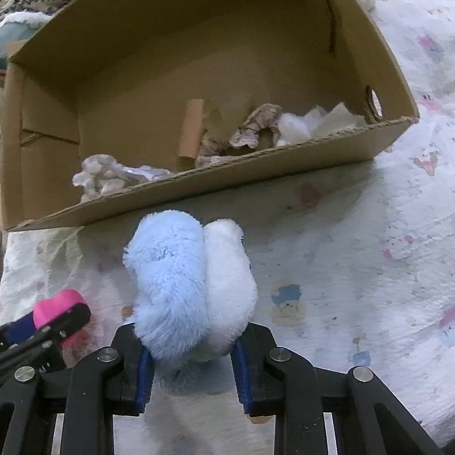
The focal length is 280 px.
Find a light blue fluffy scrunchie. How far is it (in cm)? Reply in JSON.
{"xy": [165, 260], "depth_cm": 9.3}
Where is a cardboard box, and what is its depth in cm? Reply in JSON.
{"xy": [235, 7], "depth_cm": 19.4}
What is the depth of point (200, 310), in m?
0.085
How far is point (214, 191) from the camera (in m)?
0.204
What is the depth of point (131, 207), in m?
0.208
